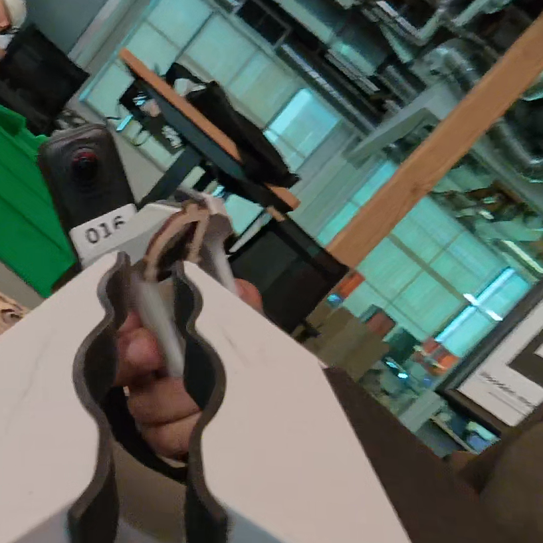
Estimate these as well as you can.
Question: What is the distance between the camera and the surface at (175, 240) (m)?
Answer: Approximately 0.162 metres.

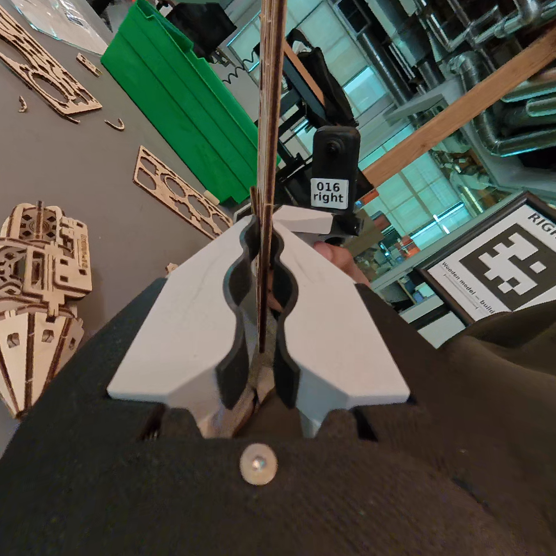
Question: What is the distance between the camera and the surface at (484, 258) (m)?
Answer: Approximately 0.759 metres.

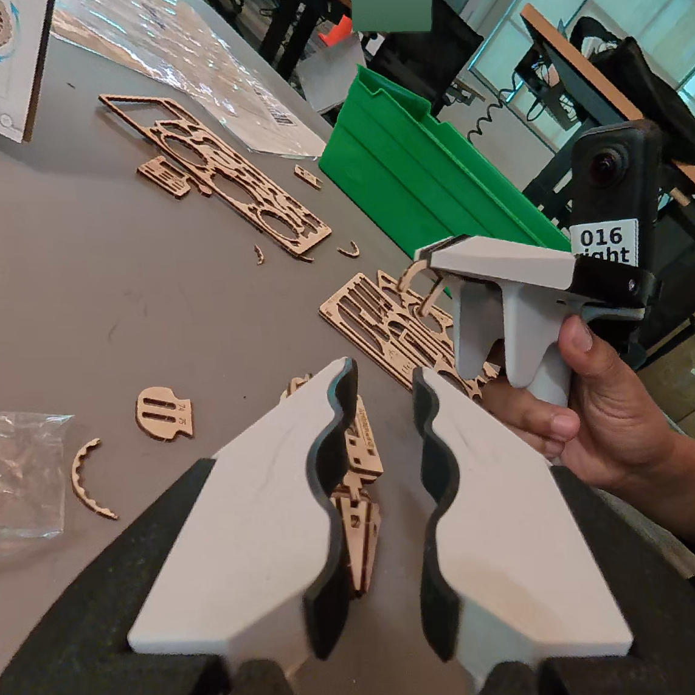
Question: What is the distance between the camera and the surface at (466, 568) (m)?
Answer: Approximately 0.068 metres.

